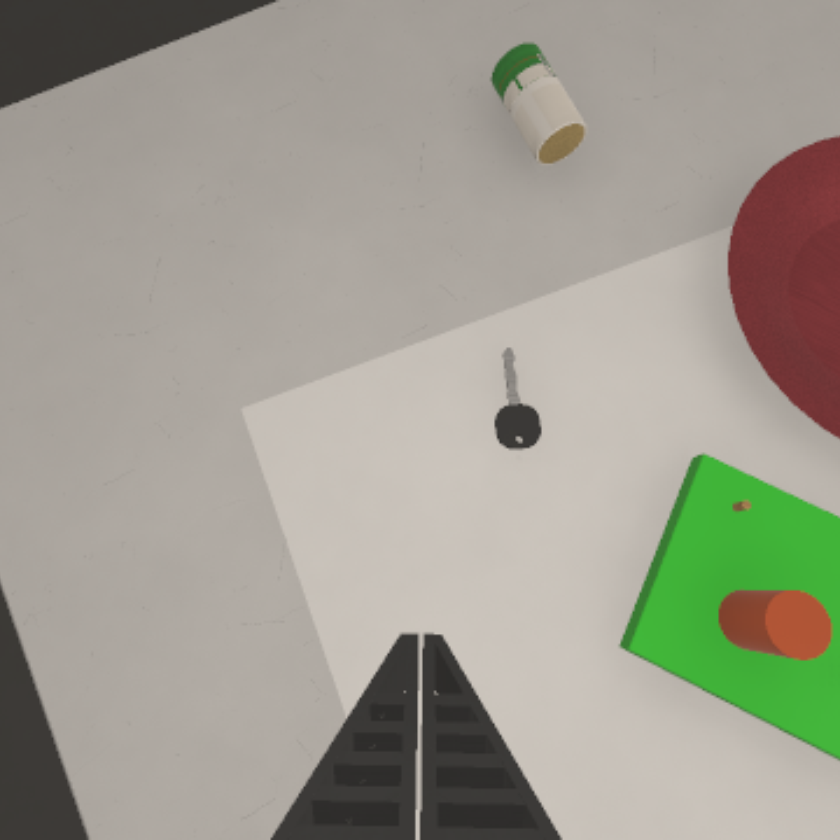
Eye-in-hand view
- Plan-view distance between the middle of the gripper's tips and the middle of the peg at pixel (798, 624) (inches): 6.2
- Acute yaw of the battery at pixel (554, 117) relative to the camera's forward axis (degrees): 26
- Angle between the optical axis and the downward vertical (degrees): 16
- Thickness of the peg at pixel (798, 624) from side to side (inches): 1.1
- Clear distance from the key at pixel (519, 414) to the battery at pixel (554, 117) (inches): 4.7
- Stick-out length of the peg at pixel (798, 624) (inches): 1.6
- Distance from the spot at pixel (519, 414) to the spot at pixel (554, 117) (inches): 6.7
